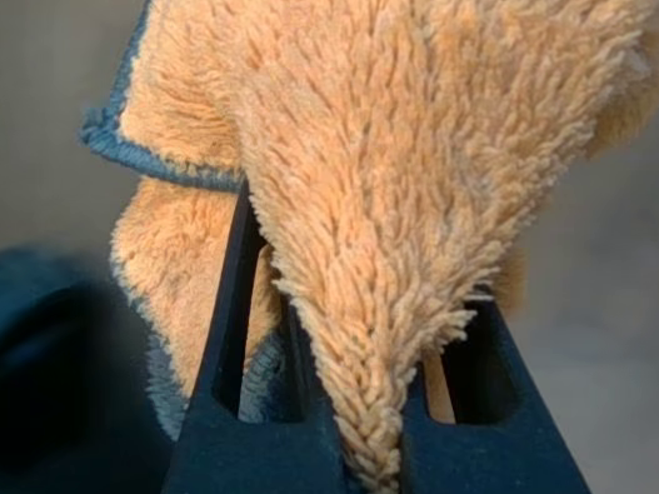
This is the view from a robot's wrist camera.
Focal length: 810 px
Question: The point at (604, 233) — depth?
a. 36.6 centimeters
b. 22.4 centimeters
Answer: a

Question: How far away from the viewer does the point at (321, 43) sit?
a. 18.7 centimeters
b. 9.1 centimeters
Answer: b

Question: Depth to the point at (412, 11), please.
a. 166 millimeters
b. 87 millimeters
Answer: b

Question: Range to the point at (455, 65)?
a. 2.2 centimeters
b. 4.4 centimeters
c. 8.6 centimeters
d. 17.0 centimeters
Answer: c

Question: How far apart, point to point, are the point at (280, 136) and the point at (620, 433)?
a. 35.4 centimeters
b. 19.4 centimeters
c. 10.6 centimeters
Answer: a

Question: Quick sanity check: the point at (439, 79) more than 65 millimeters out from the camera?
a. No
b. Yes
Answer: b

